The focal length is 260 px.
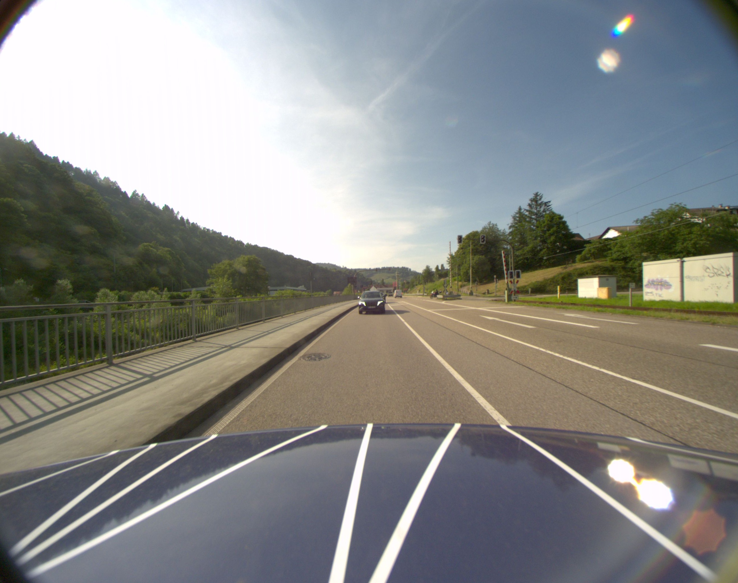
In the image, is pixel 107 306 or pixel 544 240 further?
pixel 544 240

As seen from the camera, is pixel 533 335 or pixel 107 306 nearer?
pixel 533 335

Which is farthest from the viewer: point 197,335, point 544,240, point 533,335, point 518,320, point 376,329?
point 544,240

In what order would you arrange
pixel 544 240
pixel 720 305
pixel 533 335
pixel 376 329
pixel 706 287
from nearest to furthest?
pixel 533 335 < pixel 376 329 < pixel 720 305 < pixel 706 287 < pixel 544 240

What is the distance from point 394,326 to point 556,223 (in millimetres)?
71181

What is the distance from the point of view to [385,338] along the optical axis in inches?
368

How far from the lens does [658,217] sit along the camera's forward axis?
47.5 metres

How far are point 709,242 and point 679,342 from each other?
59.2 metres

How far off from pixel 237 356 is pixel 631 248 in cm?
6841

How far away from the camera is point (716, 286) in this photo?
625 inches

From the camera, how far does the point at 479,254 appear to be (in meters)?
78.8

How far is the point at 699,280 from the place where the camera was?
16.7m

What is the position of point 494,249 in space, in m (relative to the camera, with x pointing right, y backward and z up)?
(37.09, -77.73, 13.47)

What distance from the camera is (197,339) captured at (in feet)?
25.1

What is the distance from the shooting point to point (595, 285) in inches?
1042

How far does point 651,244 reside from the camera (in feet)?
156

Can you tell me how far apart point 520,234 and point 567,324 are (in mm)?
73104

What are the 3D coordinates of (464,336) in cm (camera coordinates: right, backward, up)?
(337, -926, -149)

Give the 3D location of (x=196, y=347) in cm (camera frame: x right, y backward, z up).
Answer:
(-492, -732, -149)

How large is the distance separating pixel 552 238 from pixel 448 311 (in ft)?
201

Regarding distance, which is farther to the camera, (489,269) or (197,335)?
(489,269)

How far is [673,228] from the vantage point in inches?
1763

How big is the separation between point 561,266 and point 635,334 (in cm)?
6472
